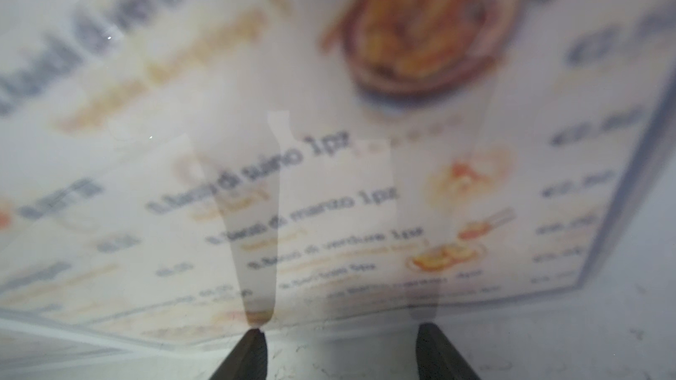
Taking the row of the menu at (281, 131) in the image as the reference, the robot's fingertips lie below it.
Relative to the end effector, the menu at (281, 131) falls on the left.
